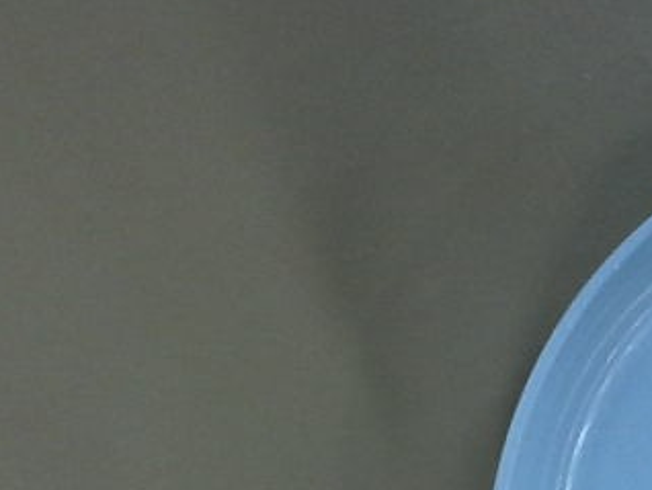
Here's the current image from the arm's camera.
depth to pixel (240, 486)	22.3 cm
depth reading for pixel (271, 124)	22.8 cm
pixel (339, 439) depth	22.5 cm
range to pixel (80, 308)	22.3 cm
